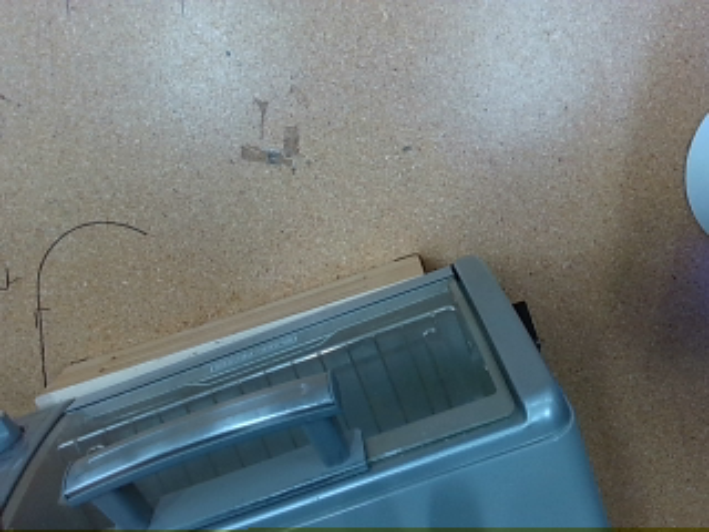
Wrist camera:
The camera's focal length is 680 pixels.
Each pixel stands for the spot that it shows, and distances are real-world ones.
Q1. Distance of pixel column 222, row 284 relative to pixel column 355, row 284?
A1. 112 millimetres

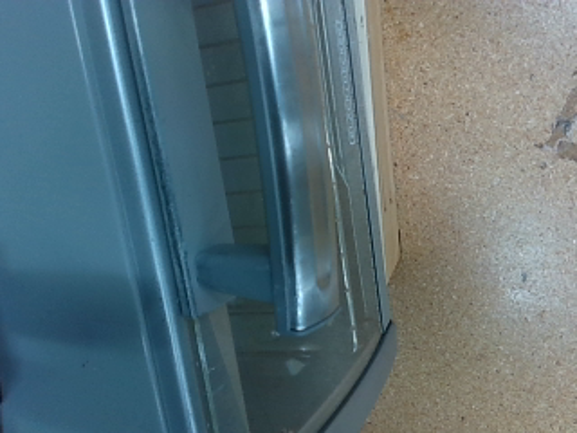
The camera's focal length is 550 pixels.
Q2. Distance of pixel column 92, row 116 relative to pixel column 514, row 118?
A2. 281 millimetres

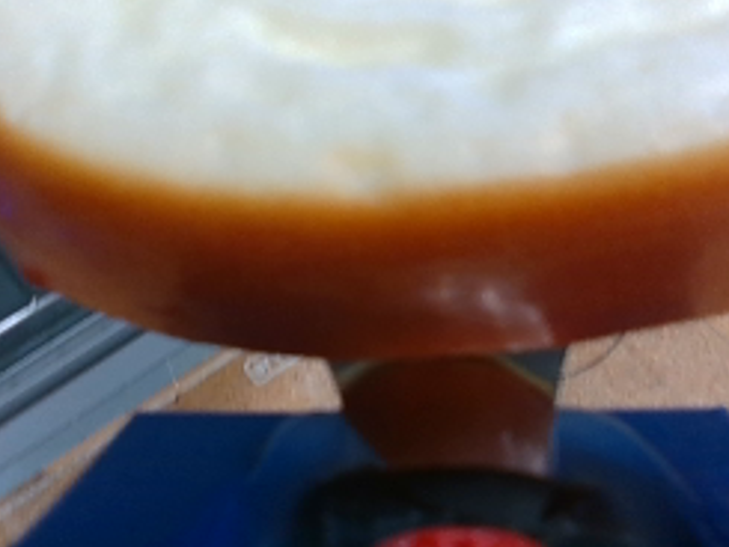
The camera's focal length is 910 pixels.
Q3. Distance of pixel column 676, row 376 relative to pixel column 75, row 408?
A3. 279 millimetres

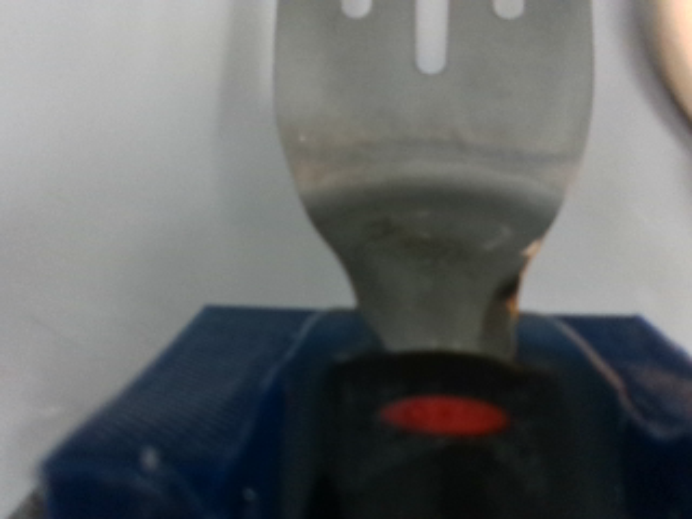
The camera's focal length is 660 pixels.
Q4. Distance of pixel column 135, row 262 relative to pixel column 29, row 282?
A4. 21 millimetres

